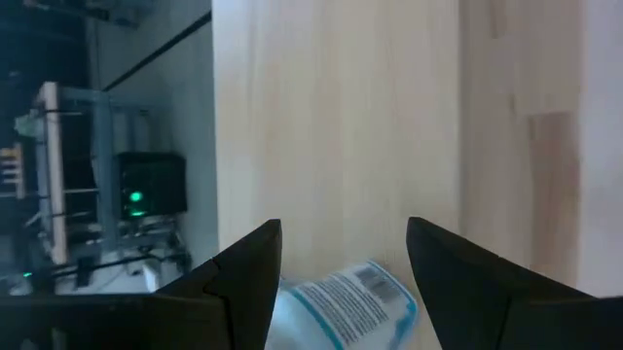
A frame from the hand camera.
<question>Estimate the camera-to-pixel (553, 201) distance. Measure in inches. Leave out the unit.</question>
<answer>8.8</answer>
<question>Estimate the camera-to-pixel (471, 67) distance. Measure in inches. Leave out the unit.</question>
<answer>10.1</answer>
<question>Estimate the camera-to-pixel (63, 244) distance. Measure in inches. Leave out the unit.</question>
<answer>90.9</answer>
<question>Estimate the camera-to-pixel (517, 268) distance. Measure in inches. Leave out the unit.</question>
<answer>2.7</answer>
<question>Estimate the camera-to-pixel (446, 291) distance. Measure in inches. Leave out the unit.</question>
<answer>3.2</answer>
